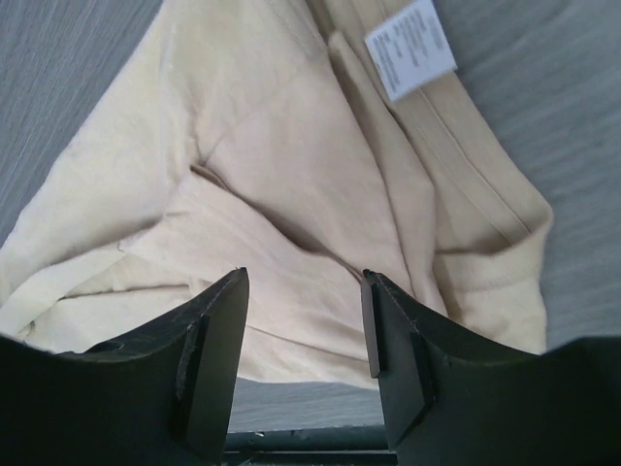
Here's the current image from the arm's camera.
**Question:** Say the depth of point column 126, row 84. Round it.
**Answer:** 23 centimeters

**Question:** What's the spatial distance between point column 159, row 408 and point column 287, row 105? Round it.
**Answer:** 15 centimeters

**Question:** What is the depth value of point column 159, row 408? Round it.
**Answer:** 6 centimeters

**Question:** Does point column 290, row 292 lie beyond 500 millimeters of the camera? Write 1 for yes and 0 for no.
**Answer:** 0

